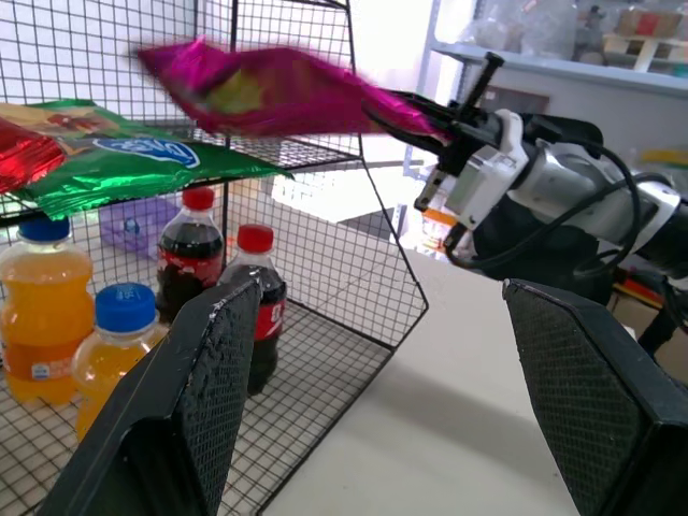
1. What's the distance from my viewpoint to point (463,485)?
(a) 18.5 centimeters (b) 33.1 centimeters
b
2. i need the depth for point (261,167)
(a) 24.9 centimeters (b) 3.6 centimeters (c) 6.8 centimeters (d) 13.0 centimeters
a
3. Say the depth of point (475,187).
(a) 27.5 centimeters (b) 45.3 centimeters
a
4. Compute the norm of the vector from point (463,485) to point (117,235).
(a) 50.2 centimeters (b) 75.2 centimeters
a
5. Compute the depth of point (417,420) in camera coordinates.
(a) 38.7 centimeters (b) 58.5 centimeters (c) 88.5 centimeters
a
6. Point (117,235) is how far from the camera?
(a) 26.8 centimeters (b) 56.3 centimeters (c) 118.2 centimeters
b
